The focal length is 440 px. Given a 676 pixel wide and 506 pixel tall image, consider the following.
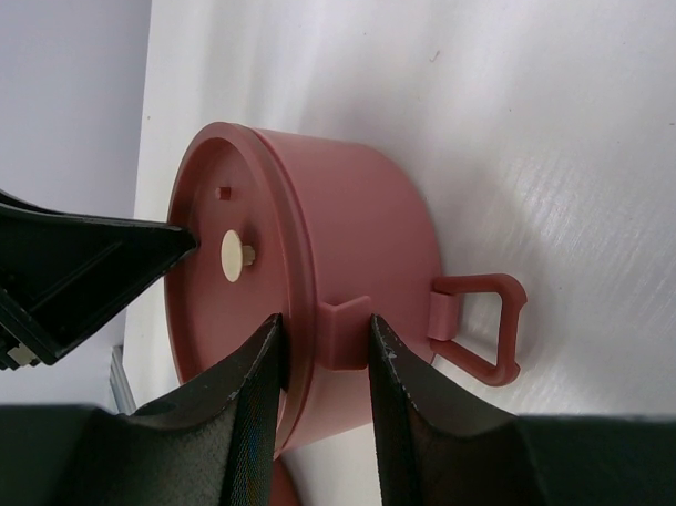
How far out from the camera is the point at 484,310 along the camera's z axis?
0.16 meters

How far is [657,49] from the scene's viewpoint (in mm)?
116

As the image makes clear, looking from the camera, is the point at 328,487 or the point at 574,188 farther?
the point at 328,487

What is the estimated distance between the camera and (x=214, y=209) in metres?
0.20

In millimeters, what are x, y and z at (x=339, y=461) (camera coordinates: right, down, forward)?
(1, 115, 236)

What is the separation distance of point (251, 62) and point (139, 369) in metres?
0.49

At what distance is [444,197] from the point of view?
0.570 ft

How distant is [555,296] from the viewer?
0.14 metres

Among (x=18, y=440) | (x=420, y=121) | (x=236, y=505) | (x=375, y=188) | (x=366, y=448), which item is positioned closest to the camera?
(x=18, y=440)

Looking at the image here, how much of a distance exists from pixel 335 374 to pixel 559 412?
0.242 ft

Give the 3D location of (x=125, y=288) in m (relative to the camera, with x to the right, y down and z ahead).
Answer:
(-0.103, 0.017, 0.209)

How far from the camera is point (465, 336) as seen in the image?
167mm

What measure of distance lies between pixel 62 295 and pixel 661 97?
23.4 cm

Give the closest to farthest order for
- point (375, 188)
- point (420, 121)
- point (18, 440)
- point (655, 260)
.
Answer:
point (18, 440) → point (655, 260) → point (375, 188) → point (420, 121)

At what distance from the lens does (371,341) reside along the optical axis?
0.12 meters

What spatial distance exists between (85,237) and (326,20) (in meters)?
0.17

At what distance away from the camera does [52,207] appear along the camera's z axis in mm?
602

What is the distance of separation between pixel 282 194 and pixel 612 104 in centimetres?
10.1

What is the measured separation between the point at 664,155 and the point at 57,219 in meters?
0.23

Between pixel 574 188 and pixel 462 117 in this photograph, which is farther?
pixel 462 117

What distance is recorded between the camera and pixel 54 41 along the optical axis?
0.52 meters

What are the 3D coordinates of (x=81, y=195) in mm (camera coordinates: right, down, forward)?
(-366, -82, 615)

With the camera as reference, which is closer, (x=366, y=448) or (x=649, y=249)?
(x=649, y=249)
